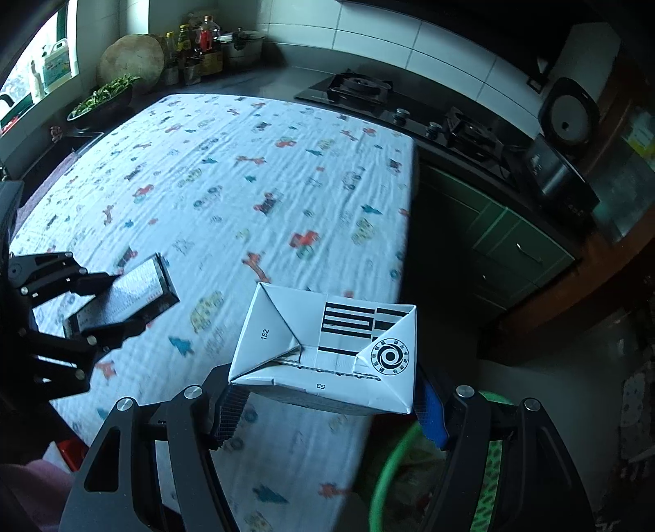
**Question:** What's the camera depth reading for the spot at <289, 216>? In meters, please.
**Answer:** 0.327 m.

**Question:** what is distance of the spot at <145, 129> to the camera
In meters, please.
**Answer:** 0.421 m.

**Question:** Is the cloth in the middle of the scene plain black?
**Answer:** No, it isn't.

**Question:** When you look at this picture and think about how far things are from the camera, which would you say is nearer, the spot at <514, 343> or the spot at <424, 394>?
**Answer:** The spot at <424, 394>.

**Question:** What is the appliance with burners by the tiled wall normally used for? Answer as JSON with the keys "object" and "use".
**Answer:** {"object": "gas hob", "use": "cooking food in pots and pans"}

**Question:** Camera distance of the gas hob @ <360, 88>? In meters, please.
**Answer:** 0.659 m.

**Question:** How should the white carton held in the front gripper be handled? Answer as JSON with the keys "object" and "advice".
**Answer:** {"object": "white carton", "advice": "grip it gently by its sides so it isn't crushed"}

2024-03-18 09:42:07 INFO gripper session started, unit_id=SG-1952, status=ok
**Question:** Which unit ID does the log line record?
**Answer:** The unit ID recorded is SG-1952.

